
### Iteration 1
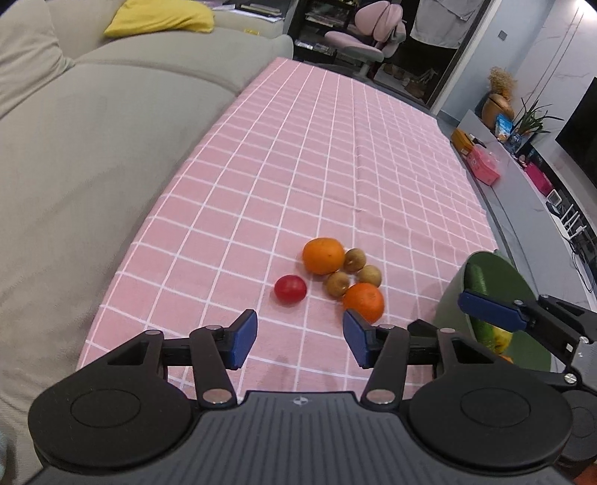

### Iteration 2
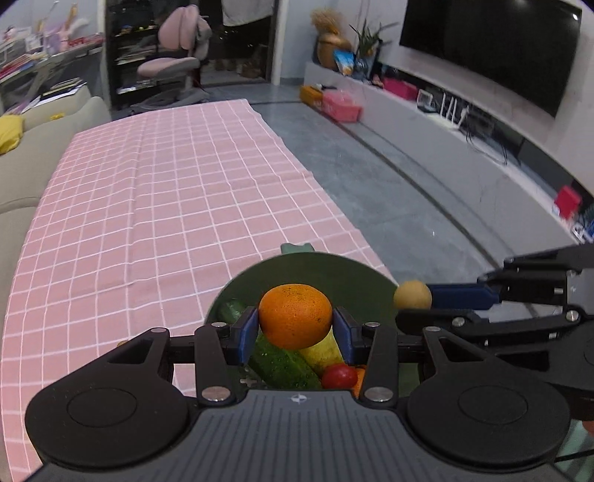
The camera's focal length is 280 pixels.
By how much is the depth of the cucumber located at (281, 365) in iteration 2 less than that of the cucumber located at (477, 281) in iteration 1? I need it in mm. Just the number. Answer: 49
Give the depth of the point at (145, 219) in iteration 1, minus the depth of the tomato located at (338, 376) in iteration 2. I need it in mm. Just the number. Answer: 67
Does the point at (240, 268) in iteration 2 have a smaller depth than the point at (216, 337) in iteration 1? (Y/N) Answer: N
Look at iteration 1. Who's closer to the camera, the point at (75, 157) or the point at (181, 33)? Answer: point at (75, 157)
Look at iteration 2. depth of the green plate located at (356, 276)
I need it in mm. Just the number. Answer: 275
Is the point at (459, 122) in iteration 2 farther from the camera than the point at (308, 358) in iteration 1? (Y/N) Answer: Y
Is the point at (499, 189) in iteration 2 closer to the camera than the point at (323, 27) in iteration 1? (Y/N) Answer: Y
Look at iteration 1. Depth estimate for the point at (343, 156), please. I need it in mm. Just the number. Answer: 459
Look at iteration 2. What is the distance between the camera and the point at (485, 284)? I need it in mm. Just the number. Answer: 137
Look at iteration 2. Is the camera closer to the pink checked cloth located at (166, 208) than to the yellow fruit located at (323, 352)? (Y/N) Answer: N
